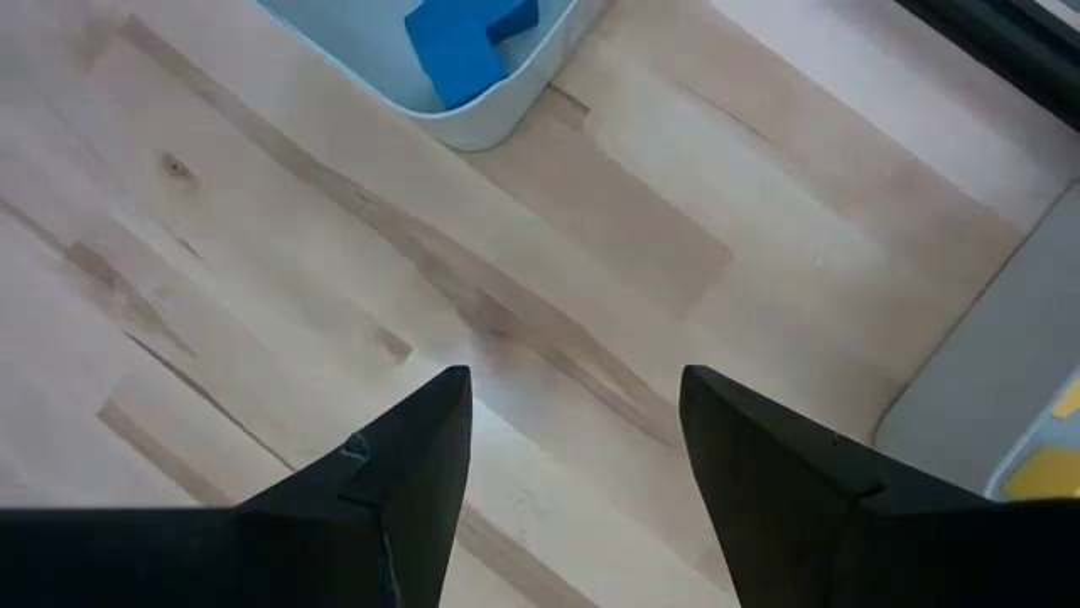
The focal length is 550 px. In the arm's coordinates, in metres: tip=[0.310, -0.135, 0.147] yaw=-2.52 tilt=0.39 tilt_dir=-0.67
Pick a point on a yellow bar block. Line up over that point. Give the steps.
Yellow bar block: at (1043, 478)
Where the gripper would land: (595, 345)
Offset right in the image ≈ 0.200 m
Offset up in the image ≈ -0.057 m
Image right, in the arm's axes = (cos(yaw), sin(yaw)) = (cos(-2.52), sin(-2.52)) = (-0.813, -0.582)
Image up, in the arm's axes = (-sin(yaw), cos(yaw)) = (0.582, -0.813)
Move = offset right × image right + offset up × image up = 0.200 × (-0.813, -0.582) + (-0.057) × (0.582, -0.813) = (-0.196, -0.070) m
New position = tip + move = (0.310, -0.135) + (-0.196, -0.070) = (0.114, -0.205) m
Distance to move = √((-0.196)² + (-0.070)²) = 0.208 m
Lined up before the move (within 0.02 m)? 0.208 ≥ 0.02, so no
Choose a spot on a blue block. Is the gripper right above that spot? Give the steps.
Blue block: at (451, 44)
Where the gripper would land: (595, 345)
Offset right in the image ≈ -0.062 m
Offset up in the image ≈ 0.131 m
Image right, in the arm's axes = (cos(yaw), sin(yaw)) = (cos(-2.52), sin(-2.52)) = (-0.813, -0.582)
Image up, in the arm's axes = (-sin(yaw), cos(yaw)) = (0.582, -0.813)
Move = offset right × image right + offset up × image up = -0.062 × (-0.813, -0.582) + 0.131 × (0.582, -0.813) = (0.127, -0.070) m
New position = tip + move = (0.310, -0.135) + (0.127, -0.070) = (0.437, -0.205) m
Distance to move = √(0.127² + (-0.070)²) = 0.145 m
Lined up (within 0.02 m)? 0.145 ≥ 0.02, so no
